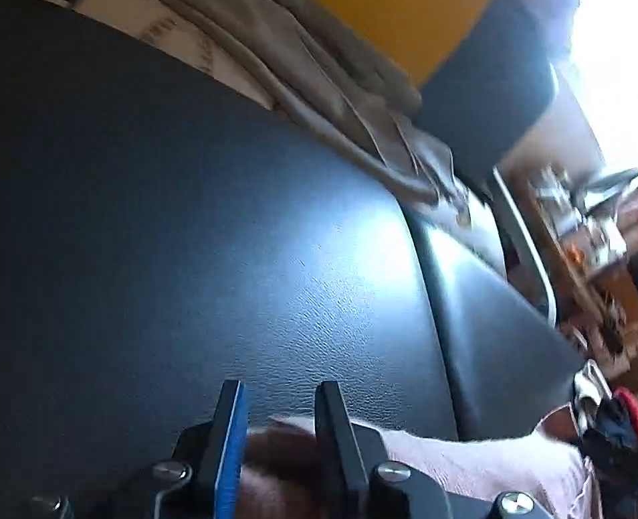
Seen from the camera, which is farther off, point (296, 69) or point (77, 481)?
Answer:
Point (296, 69) sits farther back.
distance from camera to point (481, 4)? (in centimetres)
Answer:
Maybe 78.0 centimetres.
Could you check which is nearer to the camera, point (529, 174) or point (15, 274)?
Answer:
Point (15, 274) is the nearer one.
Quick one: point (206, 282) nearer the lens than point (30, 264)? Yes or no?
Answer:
no
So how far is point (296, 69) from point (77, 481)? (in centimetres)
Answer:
Just about 61.5 centimetres.
